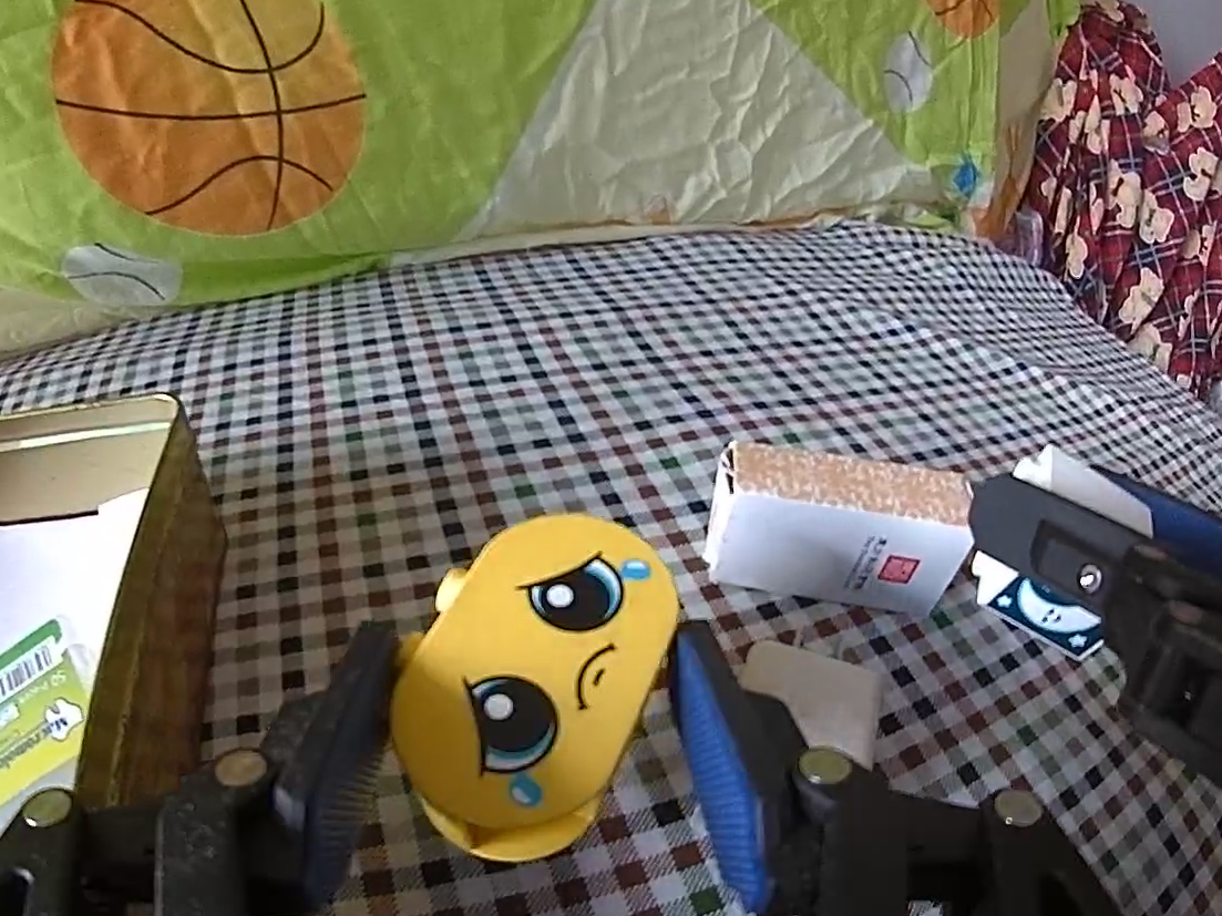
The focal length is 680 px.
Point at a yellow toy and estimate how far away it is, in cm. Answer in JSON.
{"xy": [542, 690], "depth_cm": 10.4}
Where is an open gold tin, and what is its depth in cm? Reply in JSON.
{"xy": [154, 485], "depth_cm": 15.3}
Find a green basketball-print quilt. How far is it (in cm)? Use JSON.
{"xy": [221, 42], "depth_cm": 24.4}
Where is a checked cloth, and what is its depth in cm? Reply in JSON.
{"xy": [553, 397], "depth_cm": 27.8}
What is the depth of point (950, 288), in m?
0.384
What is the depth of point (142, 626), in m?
0.128
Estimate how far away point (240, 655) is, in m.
0.174
